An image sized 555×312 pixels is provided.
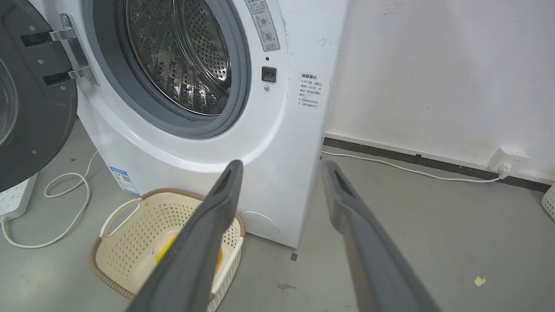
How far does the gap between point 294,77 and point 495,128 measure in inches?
34.31

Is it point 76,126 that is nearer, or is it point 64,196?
point 64,196

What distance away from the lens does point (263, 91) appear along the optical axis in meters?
0.345

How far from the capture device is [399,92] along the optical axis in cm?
75.7

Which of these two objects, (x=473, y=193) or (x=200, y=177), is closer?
(x=200, y=177)

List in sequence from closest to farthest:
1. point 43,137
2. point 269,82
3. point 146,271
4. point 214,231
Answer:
1. point 214,231
2. point 269,82
3. point 43,137
4. point 146,271

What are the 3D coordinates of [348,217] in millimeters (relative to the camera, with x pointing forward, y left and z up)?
(83, -29, -25)

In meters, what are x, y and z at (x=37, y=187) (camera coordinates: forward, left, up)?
(0.740, 0.871, -0.123)

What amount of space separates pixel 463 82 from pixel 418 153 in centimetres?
29.7

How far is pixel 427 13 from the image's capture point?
0.613 meters

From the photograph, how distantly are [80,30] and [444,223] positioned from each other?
1087 millimetres

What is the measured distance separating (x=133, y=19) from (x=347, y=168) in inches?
32.20

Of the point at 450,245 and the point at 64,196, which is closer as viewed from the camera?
the point at 450,245

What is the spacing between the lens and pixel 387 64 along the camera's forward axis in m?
0.722

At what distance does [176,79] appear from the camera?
0.581 metres

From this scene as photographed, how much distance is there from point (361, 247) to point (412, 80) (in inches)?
33.02

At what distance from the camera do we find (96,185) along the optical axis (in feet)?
2.496

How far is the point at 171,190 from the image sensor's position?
562mm

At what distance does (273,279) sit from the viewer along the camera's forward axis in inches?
21.47

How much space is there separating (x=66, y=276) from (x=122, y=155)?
345mm

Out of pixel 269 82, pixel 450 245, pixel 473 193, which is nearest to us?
pixel 269 82

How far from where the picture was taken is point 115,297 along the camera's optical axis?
0.500 metres

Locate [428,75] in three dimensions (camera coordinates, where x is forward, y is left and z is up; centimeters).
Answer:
(69.9, -51.4, 26.5)
